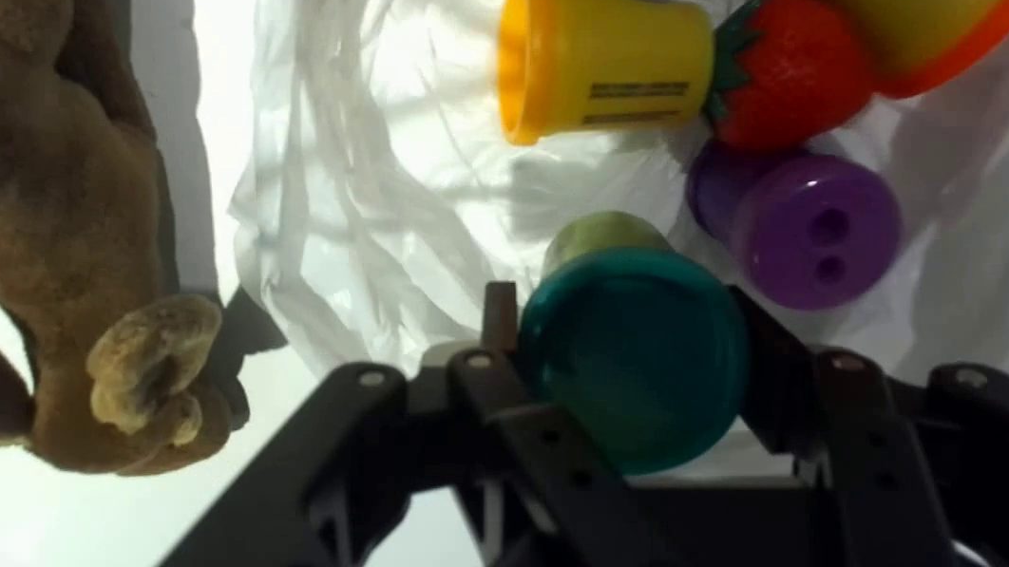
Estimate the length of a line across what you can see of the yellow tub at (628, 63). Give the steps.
Real size ≈ 6.7 cm
Edges: (497, 57), (713, 57)
Size in the image = 713 - 497 = 216 px
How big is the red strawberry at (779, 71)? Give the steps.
Real size ≈ 4.3 cm
Edges: (748, 2), (809, 137)
Size in the image = sqrt((809 - 748)^2 + (137 - 2)^2) = 148 px
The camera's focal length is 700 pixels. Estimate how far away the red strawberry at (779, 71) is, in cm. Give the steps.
Depth = focal length * real size / size in the image = 700 * 4.3 / 148 = 20.3 cm
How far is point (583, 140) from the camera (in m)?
0.244
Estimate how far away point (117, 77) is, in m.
0.221
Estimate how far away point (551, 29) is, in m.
0.188
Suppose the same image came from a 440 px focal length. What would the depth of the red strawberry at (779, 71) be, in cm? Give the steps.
Depth = focal length * real size / size in the image = 440 * 4.3 / 148 = 12.8 cm
